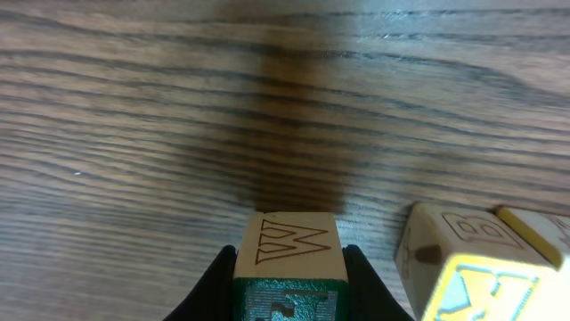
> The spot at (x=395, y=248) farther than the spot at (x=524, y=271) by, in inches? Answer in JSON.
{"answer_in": 1.4}
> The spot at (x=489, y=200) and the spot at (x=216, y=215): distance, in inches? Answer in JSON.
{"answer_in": 4.0}
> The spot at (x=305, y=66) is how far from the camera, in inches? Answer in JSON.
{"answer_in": 3.7}
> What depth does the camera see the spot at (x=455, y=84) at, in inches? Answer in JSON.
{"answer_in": 3.6}
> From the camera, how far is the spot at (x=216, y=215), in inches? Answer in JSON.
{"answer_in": 4.6}
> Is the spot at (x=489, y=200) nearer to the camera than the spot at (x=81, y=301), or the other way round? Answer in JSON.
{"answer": "spot at (x=489, y=200)"}
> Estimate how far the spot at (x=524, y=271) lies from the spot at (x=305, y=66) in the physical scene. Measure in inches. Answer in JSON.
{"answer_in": 3.4}
